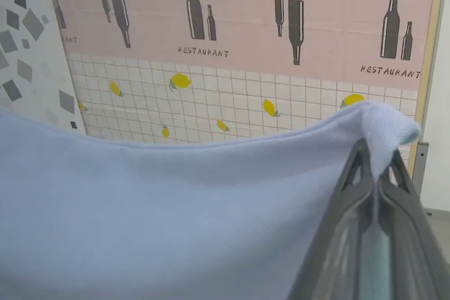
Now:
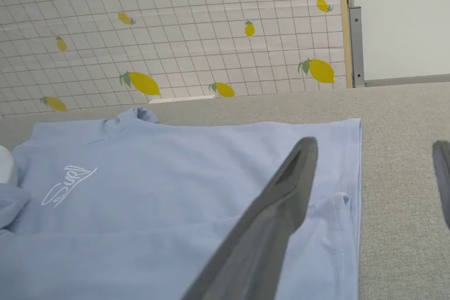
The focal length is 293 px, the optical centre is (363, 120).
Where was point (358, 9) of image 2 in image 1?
[426, 145]
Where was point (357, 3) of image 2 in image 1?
[426, 140]
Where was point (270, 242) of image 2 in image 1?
on the gripper
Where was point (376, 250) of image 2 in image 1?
out of view
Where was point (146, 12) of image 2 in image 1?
[240, 124]
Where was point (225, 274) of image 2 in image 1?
on the gripper
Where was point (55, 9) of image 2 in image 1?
[169, 107]
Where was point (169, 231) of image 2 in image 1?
out of view
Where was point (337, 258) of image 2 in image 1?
out of view
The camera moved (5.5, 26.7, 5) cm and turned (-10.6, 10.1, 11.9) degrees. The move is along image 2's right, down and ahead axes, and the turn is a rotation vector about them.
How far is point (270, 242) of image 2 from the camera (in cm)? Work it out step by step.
Match in image 1: it moves with the camera, so can't triangulate
Estimated depth ≈ 6.9 cm
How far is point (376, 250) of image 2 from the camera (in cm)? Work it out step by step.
Match in image 1: out of view, so can't triangulate
Estimated depth ≈ 23.4 cm
